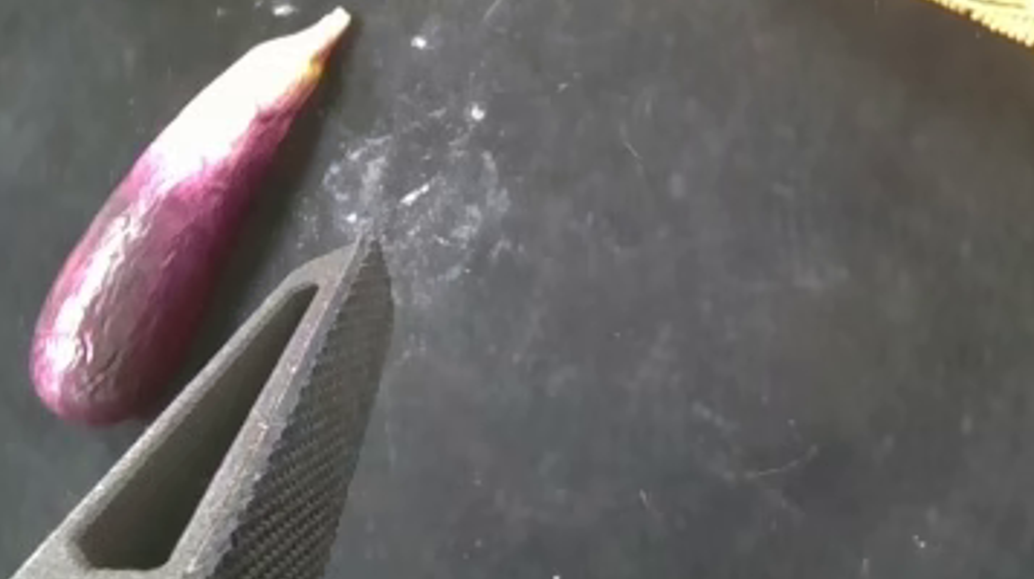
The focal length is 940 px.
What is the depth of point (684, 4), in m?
0.31
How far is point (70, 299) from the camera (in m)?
0.32
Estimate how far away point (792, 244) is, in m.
0.29
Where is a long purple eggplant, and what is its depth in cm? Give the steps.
Pixel: (123, 311)
Edge pixels: (70, 417), (253, 49)
Apparent size = √((253 − 70)² + (417 − 49)²) = 411 px
Physical size ≈ 14.5 cm
Distance from the camera = focal length × physical size ÷ apparent size = 940 × 14.5 ÷ 411 = 33.2 cm
